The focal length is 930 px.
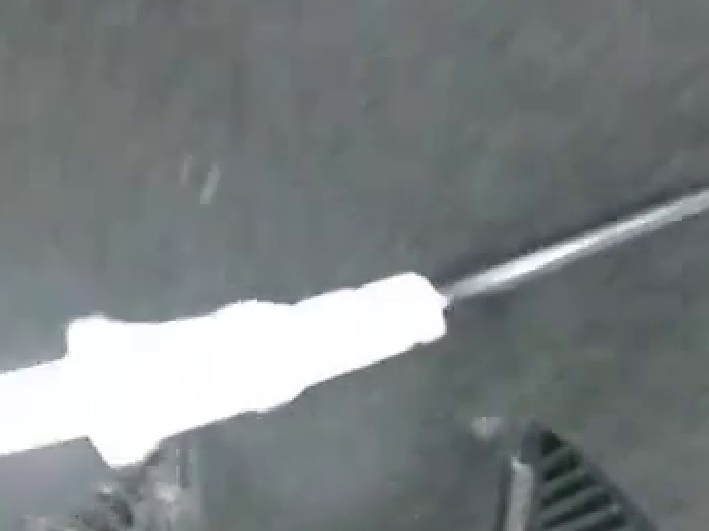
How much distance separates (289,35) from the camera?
104 mm

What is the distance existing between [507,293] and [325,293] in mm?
23

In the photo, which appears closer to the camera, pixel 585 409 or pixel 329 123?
pixel 329 123

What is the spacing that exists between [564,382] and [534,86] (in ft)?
0.13

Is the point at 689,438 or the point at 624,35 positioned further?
the point at 689,438

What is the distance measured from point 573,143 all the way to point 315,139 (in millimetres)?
31

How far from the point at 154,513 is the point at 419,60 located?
61mm

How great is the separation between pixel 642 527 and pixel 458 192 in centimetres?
4.3

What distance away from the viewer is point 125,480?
10.9cm

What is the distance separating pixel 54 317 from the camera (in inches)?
4.40

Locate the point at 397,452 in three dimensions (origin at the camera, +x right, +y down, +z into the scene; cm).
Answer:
(0.6, 2.6, 12.7)

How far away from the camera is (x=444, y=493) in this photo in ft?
0.43

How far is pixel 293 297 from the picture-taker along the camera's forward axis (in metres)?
0.12

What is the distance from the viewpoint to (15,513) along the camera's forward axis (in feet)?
0.40

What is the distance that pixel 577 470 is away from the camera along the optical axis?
4.48 inches

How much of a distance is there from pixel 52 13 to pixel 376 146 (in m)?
0.04

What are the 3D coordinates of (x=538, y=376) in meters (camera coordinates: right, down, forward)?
(0.024, 0.015, 0.125)

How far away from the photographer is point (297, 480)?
126 mm

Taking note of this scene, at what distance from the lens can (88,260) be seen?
4.32 inches

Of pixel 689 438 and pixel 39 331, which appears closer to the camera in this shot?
pixel 39 331

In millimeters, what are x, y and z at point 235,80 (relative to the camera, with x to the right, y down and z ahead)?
(-13, -21, 105)
